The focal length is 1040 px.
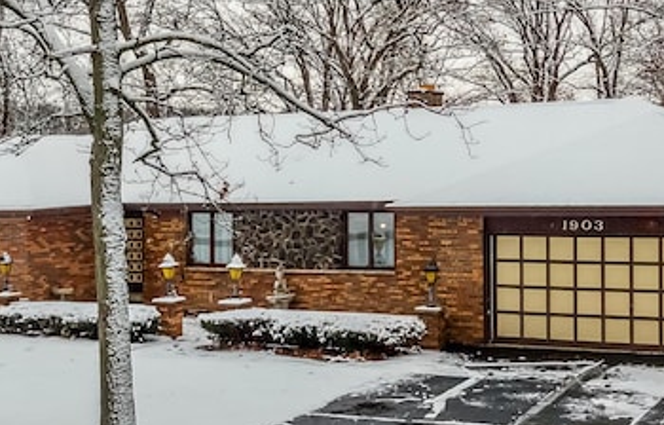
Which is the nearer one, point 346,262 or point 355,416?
point 355,416

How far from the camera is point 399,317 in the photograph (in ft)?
58.6

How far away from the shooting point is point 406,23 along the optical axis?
34988mm

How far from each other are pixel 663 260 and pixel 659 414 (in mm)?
5092

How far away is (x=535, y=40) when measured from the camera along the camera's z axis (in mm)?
38841

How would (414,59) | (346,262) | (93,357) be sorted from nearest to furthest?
(93,357) < (346,262) < (414,59)

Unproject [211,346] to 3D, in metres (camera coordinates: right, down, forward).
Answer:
(-2.17, 2.41, 18.69)

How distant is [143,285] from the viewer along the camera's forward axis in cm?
2363

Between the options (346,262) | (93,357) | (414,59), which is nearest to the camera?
(93,357)

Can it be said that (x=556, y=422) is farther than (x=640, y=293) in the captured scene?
No

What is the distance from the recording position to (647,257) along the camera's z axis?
17726mm

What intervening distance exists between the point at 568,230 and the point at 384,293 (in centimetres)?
407

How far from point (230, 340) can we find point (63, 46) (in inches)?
326

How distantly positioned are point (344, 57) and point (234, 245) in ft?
51.6

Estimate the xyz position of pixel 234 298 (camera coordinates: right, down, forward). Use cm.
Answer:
(-197, 174, 2093)

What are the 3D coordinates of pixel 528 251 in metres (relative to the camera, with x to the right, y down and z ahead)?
(3.48, 0.69, 18.52)

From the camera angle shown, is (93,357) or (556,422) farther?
(93,357)

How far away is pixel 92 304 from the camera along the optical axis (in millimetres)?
20519

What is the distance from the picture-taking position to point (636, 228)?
1771 cm

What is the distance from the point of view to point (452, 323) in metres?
18.8

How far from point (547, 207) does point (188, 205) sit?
831 centimetres

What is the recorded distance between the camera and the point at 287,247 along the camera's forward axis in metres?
21.7

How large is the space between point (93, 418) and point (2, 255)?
10011 millimetres
